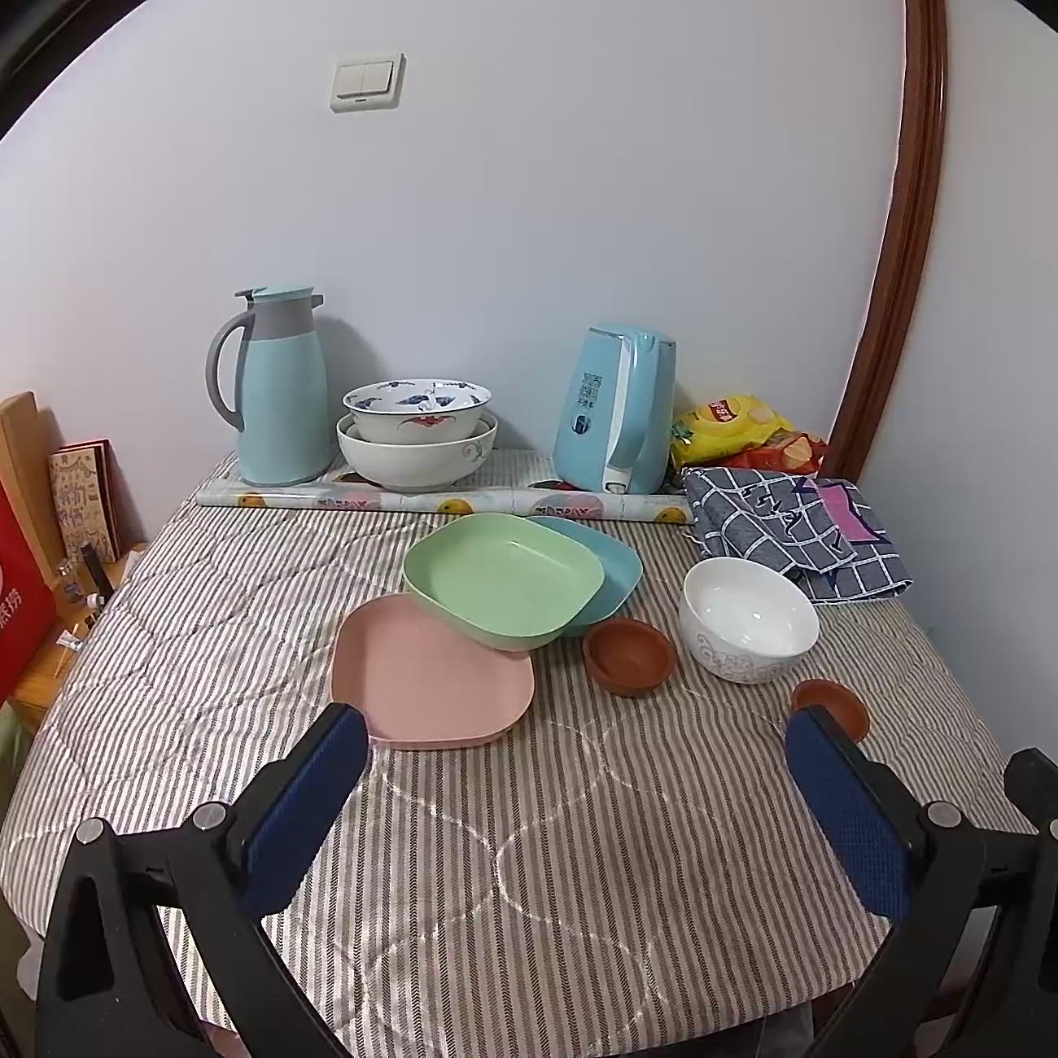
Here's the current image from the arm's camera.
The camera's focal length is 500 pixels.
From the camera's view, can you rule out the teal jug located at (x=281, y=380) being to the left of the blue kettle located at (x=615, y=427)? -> no
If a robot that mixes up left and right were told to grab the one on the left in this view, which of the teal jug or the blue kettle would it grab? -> the blue kettle
